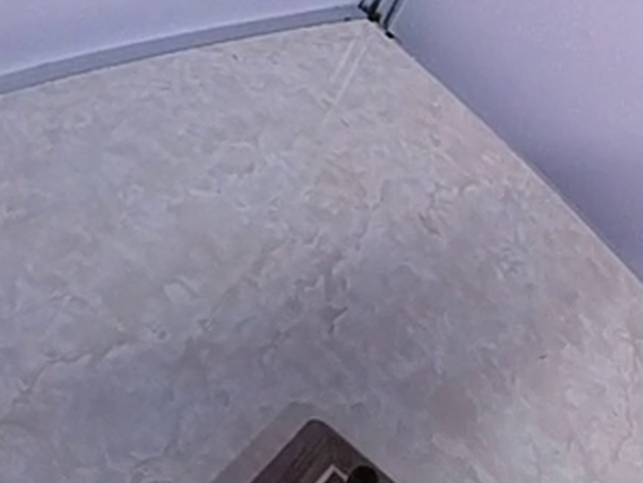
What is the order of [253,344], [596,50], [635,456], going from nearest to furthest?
[253,344] → [635,456] → [596,50]

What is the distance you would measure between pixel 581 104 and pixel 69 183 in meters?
0.501

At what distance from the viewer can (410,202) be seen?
58.2cm

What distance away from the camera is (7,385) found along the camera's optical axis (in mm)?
355

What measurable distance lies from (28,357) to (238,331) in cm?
12.3

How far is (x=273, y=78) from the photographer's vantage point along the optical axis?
62.7 centimetres

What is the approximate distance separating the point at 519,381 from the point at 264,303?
0.607 feet

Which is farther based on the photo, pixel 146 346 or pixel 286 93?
pixel 286 93

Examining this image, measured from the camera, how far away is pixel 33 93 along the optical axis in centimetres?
50.5

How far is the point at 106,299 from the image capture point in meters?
0.414

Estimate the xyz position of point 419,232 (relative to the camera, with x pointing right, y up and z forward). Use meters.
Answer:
(0.073, 0.007, 0.564)

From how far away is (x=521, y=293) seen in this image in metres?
0.566

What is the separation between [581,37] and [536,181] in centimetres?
15.4

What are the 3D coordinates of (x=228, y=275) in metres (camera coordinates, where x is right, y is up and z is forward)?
(-0.057, -0.021, 0.461)

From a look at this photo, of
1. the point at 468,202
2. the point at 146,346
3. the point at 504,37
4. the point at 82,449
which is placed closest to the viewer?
the point at 82,449

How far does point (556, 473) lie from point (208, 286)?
25.1 cm

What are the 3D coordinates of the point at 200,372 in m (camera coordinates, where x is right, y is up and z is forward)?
(-0.066, -0.071, 0.406)

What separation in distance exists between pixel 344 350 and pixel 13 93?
0.289 meters

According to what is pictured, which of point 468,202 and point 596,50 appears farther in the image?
point 596,50

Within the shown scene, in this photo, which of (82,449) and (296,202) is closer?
(82,449)

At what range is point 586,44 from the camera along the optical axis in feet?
2.281

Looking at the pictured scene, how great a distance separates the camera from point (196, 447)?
375mm

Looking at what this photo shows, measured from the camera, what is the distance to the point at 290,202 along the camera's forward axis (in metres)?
0.528
